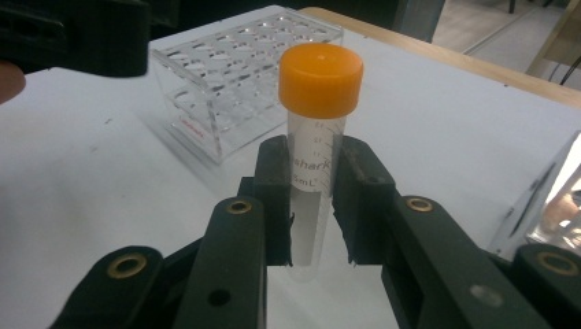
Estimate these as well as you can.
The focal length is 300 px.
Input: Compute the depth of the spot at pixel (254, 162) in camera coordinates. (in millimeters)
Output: ~253 mm.
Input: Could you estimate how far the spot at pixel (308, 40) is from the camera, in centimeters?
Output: ~26.8 cm.
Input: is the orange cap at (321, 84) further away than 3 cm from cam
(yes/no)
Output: Yes.
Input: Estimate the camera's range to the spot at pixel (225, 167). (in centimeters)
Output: ~24.8 cm.
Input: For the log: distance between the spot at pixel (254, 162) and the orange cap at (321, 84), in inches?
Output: ~7.6 in.
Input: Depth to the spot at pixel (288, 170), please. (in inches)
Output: ~3.1 in.
